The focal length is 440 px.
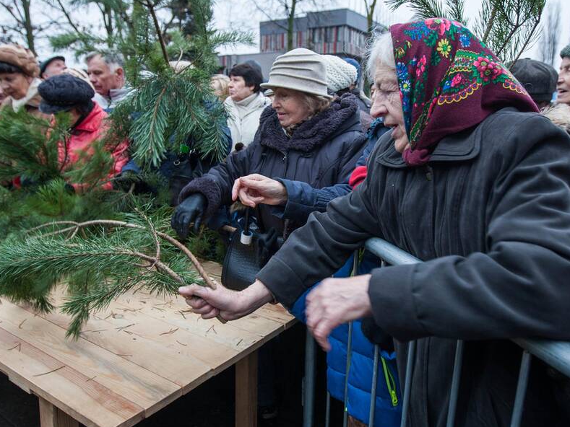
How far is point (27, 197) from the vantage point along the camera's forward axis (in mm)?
2470

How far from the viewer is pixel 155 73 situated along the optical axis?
2.41 m

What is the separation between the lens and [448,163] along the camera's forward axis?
1111 millimetres

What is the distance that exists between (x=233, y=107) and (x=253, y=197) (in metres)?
1.95

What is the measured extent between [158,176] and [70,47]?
1.13m

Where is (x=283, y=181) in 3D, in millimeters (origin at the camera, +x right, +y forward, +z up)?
(-5, 1935, 143)

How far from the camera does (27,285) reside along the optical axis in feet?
5.94

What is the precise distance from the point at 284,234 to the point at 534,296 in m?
1.41

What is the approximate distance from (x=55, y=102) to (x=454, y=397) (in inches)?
115

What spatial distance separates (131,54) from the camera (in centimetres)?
262

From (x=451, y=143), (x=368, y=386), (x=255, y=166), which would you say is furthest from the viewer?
(x=255, y=166)

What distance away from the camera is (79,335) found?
1840 mm

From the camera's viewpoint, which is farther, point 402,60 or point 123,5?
point 123,5

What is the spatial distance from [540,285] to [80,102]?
2.98 metres

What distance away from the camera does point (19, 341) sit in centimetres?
190

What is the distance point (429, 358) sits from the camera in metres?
1.19

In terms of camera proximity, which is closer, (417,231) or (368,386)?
(417,231)

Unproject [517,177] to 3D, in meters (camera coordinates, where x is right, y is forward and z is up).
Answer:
(0.52, 0.94, 0.08)

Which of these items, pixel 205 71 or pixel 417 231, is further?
pixel 205 71

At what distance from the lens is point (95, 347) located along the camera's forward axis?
1.85 m

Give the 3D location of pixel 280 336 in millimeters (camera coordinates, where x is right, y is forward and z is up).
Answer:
(-23, 2584, -728)

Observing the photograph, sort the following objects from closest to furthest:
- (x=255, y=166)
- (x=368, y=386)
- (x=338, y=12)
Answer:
(x=368, y=386) < (x=255, y=166) < (x=338, y=12)

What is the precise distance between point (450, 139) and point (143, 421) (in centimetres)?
248
